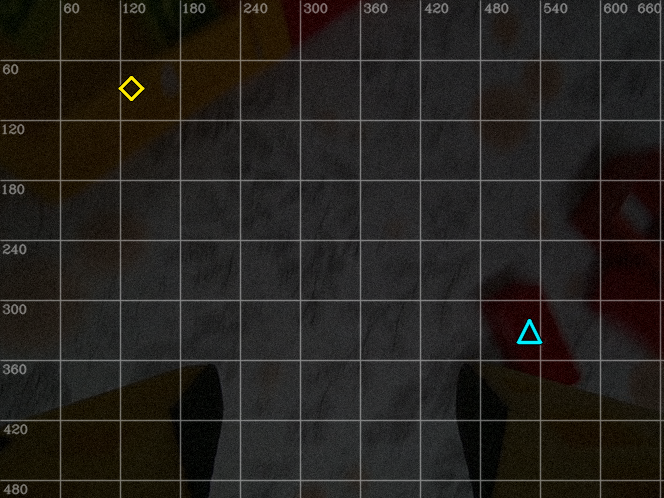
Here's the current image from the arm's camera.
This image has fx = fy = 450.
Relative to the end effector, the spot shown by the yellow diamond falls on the left.
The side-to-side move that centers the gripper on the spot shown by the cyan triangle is one hundred six millimetres right.
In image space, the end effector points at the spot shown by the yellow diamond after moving up.
